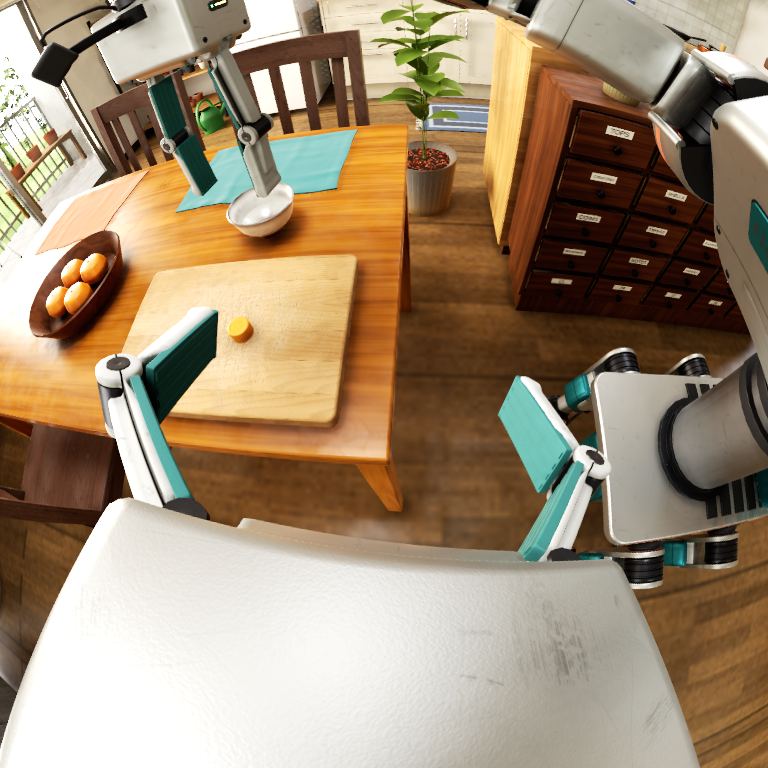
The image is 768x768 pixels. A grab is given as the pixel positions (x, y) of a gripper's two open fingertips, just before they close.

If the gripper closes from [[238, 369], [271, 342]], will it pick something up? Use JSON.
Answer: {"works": false, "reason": "misses"}

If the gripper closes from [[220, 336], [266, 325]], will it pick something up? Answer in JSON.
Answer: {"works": true}

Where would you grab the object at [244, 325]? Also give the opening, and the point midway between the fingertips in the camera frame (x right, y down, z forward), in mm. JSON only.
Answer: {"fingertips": [[226, 344], [258, 320]], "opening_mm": 53, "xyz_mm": [-184, -67, 455]}

